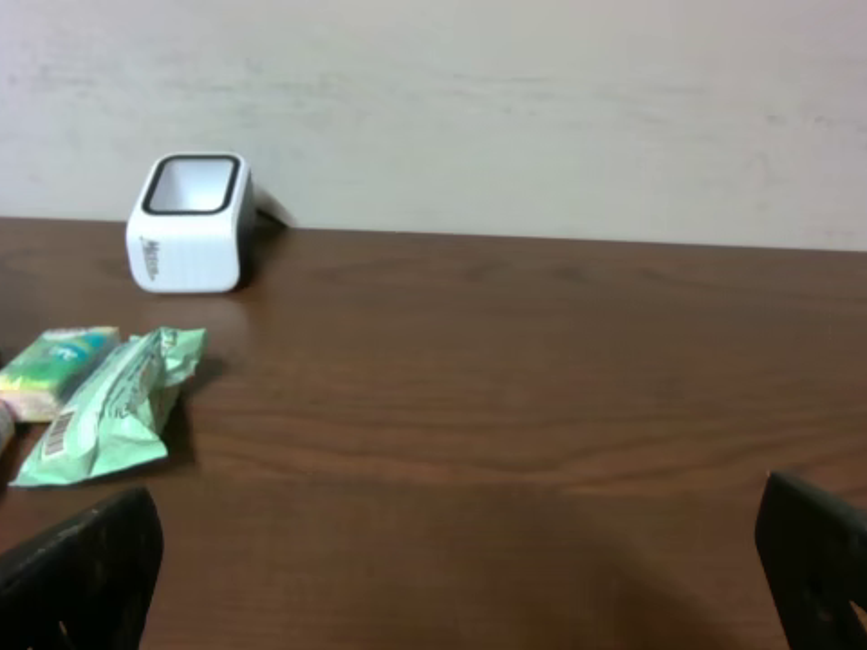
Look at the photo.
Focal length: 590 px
what length is the teal packet at x=102, y=436
Give it in cm. Answer: 10.5 cm
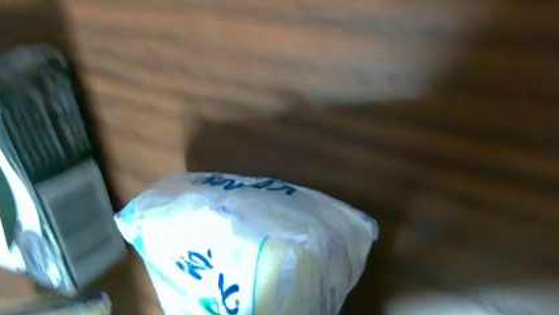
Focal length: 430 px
what length is the barcode
Give it in cm. Answer: 3.2 cm
